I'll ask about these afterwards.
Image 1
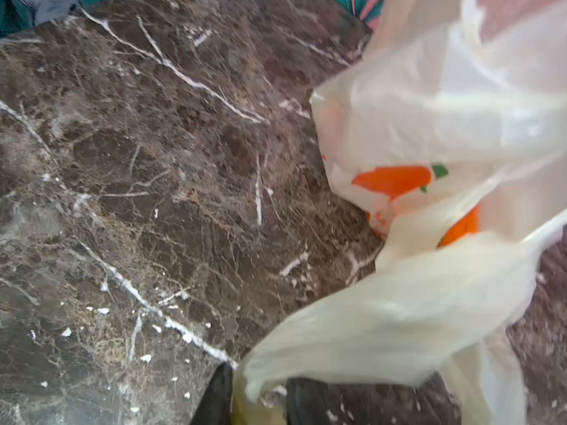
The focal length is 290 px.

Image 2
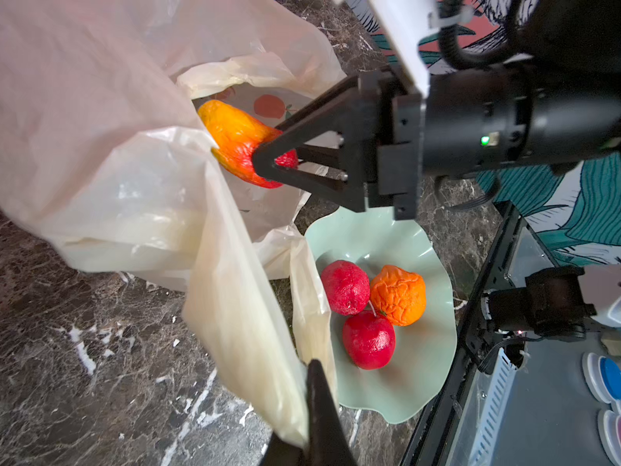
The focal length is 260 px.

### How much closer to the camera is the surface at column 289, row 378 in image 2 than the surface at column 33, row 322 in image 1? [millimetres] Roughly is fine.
156 millimeters

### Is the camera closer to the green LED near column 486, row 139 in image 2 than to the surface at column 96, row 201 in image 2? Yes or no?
No

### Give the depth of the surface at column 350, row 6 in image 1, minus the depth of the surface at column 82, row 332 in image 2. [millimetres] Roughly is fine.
312 millimeters

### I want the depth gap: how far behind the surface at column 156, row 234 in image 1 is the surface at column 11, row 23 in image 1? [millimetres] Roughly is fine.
About 76 millimeters

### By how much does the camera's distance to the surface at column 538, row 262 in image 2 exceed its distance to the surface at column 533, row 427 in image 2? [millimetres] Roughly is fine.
About 178 millimeters

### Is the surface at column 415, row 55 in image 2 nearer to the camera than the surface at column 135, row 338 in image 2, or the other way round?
The surface at column 415, row 55 in image 2

